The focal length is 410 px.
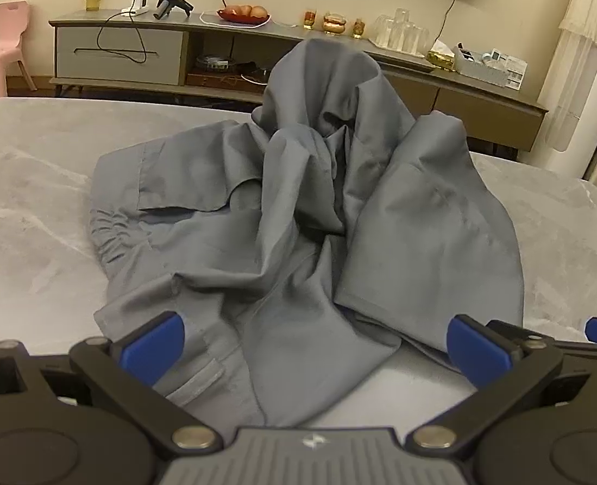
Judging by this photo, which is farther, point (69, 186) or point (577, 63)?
point (577, 63)

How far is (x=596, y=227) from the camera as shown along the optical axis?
1.926 feet

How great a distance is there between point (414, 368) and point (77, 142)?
568mm

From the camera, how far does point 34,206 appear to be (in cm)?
42.1

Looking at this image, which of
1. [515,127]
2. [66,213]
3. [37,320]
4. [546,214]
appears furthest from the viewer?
[515,127]

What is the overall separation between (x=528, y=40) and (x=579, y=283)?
156.1 centimetres

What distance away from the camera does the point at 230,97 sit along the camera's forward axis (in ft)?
4.957

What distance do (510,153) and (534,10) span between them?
704 millimetres

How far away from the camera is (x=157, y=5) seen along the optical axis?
1522 mm

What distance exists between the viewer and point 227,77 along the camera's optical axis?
4.909ft

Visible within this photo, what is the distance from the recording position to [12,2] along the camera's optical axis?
1589 millimetres

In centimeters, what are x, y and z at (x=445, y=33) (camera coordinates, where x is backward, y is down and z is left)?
(-154.0, -91.7, -64.1)

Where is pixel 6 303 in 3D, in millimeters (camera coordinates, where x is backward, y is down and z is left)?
(-302, 59, 270)

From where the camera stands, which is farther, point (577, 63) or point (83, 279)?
point (577, 63)

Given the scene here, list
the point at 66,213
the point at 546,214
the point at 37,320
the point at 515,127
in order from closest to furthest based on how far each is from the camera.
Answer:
the point at 37,320, the point at 66,213, the point at 546,214, the point at 515,127

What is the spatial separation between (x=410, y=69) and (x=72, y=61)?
1.475 metres

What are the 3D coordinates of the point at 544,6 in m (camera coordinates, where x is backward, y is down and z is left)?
(-1.352, -1.055, -1.103)

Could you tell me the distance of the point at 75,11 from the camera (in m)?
1.648

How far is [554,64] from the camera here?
1.499 meters

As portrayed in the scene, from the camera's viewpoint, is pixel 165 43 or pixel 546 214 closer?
pixel 546 214

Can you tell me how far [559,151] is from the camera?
4.947 ft

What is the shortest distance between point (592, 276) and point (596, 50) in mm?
1641

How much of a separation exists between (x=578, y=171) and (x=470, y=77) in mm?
694
